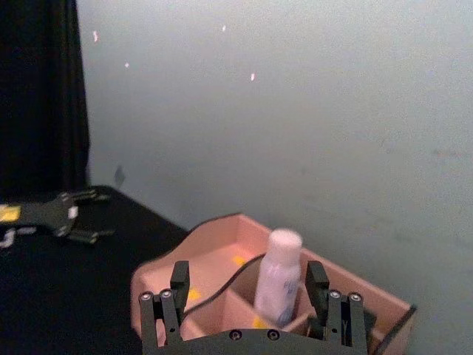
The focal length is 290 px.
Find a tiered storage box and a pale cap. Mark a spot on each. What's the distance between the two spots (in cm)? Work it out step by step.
Tiered storage box: at (222, 251), depth ≈ 47.2 cm
Pale cap: at (285, 245), depth ≈ 29.2 cm
Difference across the image ≈ 8.7 cm
Depth difference = 47.2 - 29.2 = 18.0 cm
Distance = √(difference across the image² + depth difference²) = √(8.7² + 18.0²) = 20.0 cm
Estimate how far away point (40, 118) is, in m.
0.909
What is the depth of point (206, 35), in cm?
57.2
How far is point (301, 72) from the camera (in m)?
0.451
